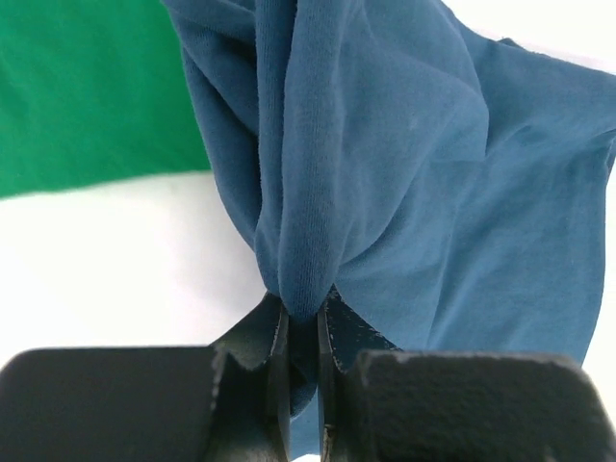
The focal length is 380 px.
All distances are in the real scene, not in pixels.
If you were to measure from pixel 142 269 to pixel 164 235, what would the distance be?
32 millimetres

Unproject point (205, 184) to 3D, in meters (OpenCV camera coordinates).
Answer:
(-0.071, -0.039, 0.248)

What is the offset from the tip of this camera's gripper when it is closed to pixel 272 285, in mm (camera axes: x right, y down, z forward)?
(-10, -4, -34)

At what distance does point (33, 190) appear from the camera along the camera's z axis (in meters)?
0.239

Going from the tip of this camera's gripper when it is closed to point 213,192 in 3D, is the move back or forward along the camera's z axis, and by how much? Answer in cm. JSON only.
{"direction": "forward", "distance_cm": 9.9}

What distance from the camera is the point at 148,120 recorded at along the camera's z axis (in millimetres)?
223

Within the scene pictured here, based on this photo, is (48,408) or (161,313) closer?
(48,408)

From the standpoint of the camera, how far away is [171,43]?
0.692 ft

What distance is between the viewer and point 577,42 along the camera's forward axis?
0.672ft

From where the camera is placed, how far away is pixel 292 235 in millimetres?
93

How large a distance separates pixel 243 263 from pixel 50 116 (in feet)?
0.502

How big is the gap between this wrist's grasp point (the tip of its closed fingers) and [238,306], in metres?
0.129

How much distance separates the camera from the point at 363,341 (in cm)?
8.0

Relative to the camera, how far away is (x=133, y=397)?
2.9 centimetres

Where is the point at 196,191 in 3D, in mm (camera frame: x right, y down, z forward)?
(-77, -34, 250)

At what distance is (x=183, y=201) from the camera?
0.829ft

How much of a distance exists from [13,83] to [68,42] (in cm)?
4.4

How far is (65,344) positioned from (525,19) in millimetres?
387

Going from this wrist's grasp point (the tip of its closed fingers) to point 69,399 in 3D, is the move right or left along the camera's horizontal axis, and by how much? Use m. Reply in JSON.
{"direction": "left", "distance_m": 0.018}

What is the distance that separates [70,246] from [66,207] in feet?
0.097

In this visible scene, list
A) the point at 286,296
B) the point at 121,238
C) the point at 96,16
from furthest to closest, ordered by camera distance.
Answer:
the point at 121,238, the point at 96,16, the point at 286,296

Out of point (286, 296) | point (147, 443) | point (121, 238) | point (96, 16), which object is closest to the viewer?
point (147, 443)

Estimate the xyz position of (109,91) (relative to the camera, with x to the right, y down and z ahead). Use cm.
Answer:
(-12.3, -9.2, 22.2)

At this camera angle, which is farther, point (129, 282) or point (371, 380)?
point (129, 282)

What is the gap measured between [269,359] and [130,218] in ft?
0.758

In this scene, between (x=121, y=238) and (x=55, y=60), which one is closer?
(x=55, y=60)

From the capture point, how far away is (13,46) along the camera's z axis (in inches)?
8.58
